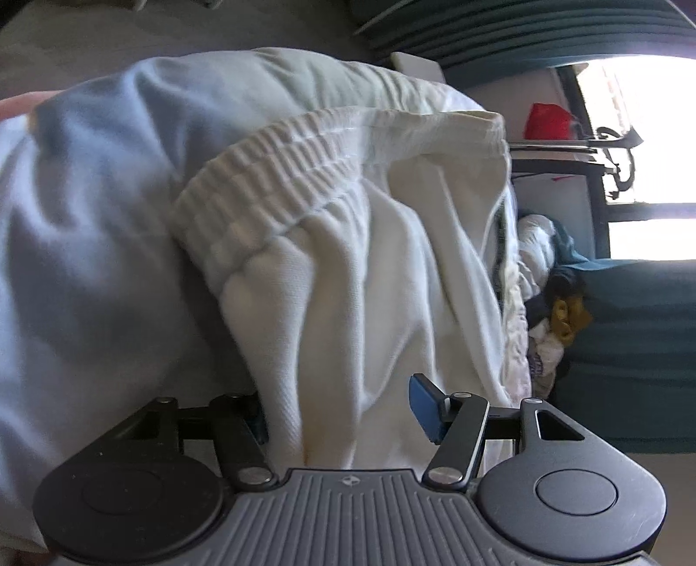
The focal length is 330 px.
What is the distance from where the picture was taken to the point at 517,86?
3.655 ft

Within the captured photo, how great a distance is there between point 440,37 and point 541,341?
144.2 cm

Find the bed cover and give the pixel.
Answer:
(87, 261)

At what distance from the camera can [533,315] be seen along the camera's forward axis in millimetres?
1105

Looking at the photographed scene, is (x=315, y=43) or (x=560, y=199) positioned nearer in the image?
(x=315, y=43)

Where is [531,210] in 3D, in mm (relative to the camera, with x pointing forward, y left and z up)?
(1279, -815, 422)

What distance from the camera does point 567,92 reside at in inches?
39.93

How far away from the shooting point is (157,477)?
5.4cm

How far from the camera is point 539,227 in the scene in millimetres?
1122

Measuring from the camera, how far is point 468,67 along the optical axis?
1.131m

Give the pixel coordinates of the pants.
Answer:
(348, 283)

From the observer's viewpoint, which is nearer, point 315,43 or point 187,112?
point 187,112

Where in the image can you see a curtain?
[631, 348]

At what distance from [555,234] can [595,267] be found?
0.263 metres

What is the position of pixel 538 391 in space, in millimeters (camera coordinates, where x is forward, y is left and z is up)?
(1225, -815, -380)

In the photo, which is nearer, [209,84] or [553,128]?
[209,84]

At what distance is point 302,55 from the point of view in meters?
0.184

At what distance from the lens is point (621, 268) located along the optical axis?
1.094m

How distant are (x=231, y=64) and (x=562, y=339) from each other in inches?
55.30

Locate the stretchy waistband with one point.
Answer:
[270, 183]

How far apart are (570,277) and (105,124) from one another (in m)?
1.477
